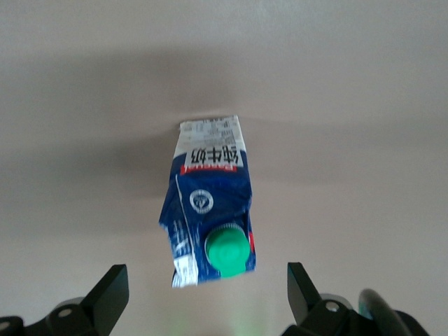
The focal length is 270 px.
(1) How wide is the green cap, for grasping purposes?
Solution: My estimate is 0.031 meters.
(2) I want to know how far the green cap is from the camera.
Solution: 0.185 meters, roughly.
